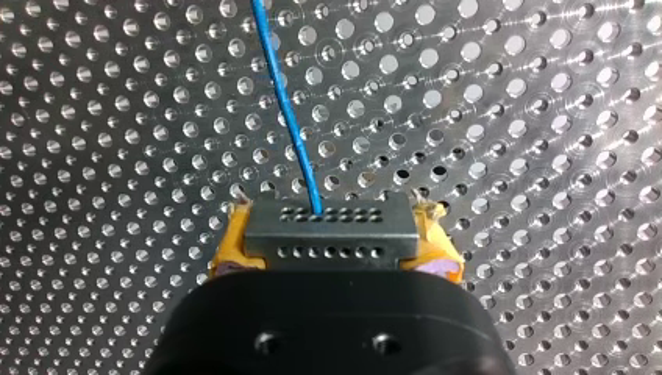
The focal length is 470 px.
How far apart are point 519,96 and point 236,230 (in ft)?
0.553

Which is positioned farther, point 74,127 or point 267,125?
point 74,127

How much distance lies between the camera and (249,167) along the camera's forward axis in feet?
0.913

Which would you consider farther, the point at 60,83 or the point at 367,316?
the point at 60,83

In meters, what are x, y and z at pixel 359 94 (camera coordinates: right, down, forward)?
(0.016, -0.053, 0.248)

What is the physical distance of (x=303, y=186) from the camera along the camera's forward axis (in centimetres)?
27.6

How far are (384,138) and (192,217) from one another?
134 millimetres

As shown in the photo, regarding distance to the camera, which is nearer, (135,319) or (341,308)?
(341,308)

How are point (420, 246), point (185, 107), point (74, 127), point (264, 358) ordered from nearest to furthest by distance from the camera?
point (264, 358)
point (420, 246)
point (185, 107)
point (74, 127)

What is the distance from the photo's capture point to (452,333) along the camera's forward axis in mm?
74

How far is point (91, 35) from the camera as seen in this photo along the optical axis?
0.271 metres

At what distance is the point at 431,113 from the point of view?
0.799ft

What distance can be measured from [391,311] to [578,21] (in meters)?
0.198

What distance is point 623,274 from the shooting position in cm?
25.0

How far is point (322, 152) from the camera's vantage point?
0.265m

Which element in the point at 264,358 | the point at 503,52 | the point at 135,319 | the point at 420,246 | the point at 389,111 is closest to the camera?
the point at 264,358

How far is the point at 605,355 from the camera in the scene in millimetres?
269

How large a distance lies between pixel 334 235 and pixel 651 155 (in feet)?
0.633

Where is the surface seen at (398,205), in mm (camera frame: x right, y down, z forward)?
(19, 3, 127)

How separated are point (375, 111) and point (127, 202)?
176 millimetres

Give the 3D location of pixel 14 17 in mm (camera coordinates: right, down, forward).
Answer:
(-187, -105, 278)

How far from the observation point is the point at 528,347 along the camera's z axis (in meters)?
0.278

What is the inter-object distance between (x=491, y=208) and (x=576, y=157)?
4.9cm
